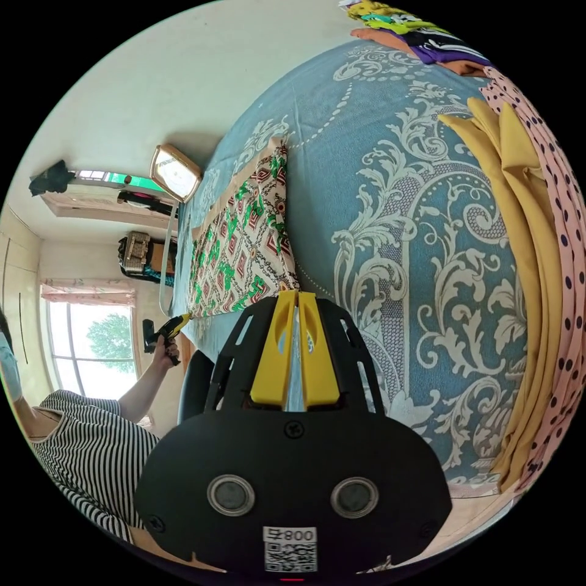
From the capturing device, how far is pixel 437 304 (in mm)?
121

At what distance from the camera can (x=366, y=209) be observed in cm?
17.5

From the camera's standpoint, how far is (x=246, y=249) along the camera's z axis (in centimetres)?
35.1

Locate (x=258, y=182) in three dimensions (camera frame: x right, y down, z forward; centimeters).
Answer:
(-8.0, -24.6, 31.7)

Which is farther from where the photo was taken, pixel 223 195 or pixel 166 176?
pixel 166 176

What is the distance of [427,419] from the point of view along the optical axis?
0.350 ft

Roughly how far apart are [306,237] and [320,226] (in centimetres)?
2.9

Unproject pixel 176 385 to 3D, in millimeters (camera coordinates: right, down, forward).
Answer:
(-2834, 2118, 3163)

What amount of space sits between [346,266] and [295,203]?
0.153 metres

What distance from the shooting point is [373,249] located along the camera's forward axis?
0.556ft

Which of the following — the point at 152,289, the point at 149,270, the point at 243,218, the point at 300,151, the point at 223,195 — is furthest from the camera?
the point at 152,289

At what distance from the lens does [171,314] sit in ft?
3.767

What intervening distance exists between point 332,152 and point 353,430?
319 millimetres

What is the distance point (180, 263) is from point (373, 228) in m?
1.206

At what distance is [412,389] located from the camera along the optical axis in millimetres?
124

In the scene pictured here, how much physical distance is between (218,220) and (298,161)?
0.366 m

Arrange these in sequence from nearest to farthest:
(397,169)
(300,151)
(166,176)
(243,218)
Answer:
1. (397,169)
2. (300,151)
3. (243,218)
4. (166,176)

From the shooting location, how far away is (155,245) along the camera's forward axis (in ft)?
7.402

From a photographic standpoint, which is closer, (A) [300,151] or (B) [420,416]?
(B) [420,416]

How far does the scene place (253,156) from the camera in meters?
0.405

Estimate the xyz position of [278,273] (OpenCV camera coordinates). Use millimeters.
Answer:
(-27, -37, 270)

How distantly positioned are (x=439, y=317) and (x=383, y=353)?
0.065m

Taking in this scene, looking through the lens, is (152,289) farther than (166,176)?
Yes
